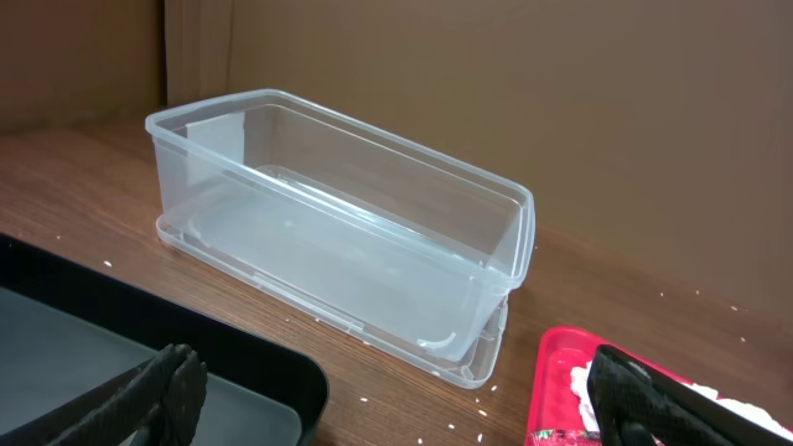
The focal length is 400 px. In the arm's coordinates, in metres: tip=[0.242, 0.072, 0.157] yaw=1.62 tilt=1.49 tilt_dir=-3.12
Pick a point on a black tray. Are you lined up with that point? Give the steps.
Black tray: pixel (87, 326)
Where the gripper would land if it went straight down: below the image
Error right in the image ≈ -0.167 m
Error up in the image ≈ 0.130 m
Image right, in the arm's axes = (cos(yaw), sin(yaw)) = (cos(1.62), sin(1.62)) = (-0.049, 0.999)
Image up, in the arm's axes = (-sin(yaw), cos(yaw)) = (-0.999, -0.049)
Move = error right × image right + error up × image up = -0.167 × (-0.049, 0.999) + 0.130 × (-0.999, -0.049) = (-0.122, -0.173) m
Target = tip + move = (0.242, 0.072) + (-0.122, -0.173) = (0.120, -0.101) m
Distance to move = √((-0.122)² + (-0.173)²) = 0.212 m
Lined up (within 0.02 m)? 0.212 ≥ 0.02, so no
